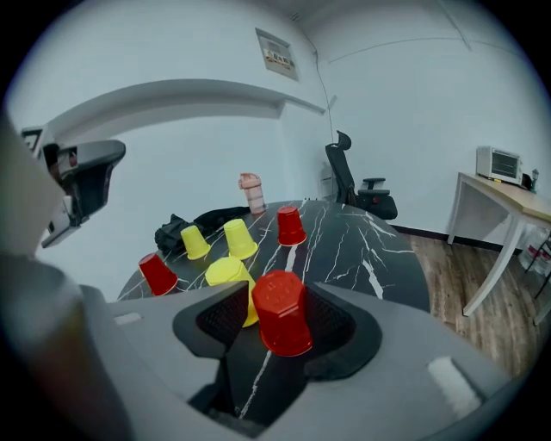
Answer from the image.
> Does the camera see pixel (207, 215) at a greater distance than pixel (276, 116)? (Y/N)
N.
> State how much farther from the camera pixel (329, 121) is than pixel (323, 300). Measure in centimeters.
Something like 117.7 cm.
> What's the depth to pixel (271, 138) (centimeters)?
Roughly 96.6 cm from the viewpoint.
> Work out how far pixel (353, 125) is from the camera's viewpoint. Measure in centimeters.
Roughly 111.6 cm.
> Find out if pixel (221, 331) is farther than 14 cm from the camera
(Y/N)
N.
